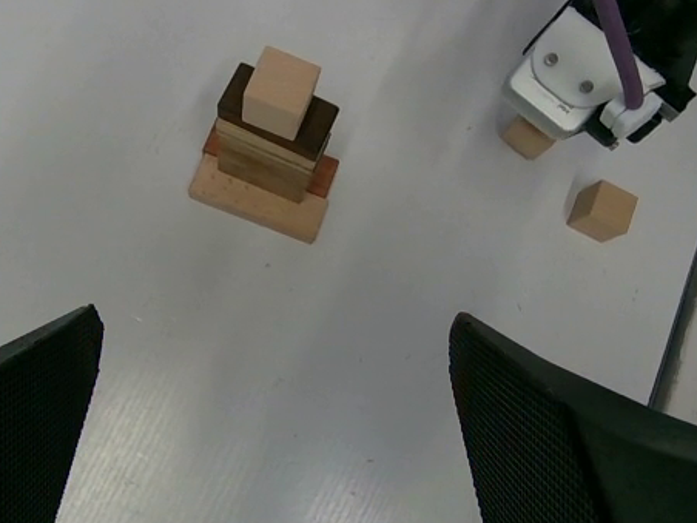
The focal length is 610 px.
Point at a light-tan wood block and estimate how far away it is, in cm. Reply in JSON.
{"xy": [603, 207], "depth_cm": 41.8}
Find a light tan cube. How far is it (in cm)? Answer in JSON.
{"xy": [521, 134], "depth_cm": 43.3}
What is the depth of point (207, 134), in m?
0.425
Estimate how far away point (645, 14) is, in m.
0.303
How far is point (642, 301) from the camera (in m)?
0.437
